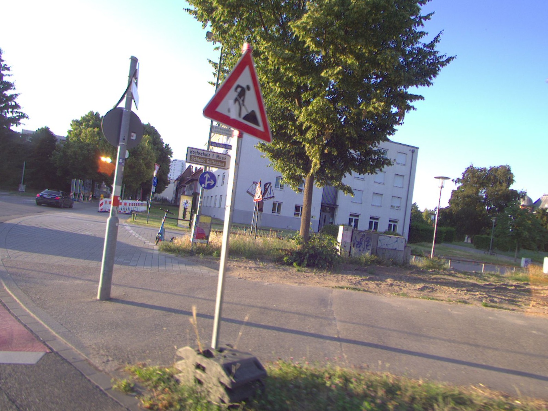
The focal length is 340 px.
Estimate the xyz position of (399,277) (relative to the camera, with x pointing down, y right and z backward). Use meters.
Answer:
(2.25, 4.09, -11.00)

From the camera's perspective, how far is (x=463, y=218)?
218 ft

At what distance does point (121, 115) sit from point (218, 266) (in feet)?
16.8

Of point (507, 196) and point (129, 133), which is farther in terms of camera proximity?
point (507, 196)

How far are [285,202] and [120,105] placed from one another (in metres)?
33.0

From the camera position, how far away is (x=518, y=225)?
107 feet

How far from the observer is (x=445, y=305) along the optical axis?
7.46 m

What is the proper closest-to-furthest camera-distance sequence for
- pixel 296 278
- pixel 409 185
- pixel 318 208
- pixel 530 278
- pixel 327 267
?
pixel 296 278
pixel 327 267
pixel 530 278
pixel 318 208
pixel 409 185

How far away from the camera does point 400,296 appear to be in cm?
787

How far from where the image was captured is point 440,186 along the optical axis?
713 inches

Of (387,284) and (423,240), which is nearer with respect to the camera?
(387,284)

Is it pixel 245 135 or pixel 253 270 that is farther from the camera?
pixel 253 270

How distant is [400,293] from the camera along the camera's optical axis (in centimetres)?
841

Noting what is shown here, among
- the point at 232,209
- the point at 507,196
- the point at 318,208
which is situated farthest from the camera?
the point at 507,196

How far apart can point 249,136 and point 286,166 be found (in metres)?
8.60

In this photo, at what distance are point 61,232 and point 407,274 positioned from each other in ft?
41.5

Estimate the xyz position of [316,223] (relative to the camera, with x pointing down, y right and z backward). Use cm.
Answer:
(207, 493, -3911)

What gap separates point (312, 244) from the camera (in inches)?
442

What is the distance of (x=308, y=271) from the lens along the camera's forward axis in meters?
9.99

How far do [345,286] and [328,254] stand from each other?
3.06 m

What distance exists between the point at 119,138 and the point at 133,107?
1.66 ft

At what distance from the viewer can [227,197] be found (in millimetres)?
38692

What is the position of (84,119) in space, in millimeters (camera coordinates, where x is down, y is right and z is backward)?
(-17219, -39461, -70468)
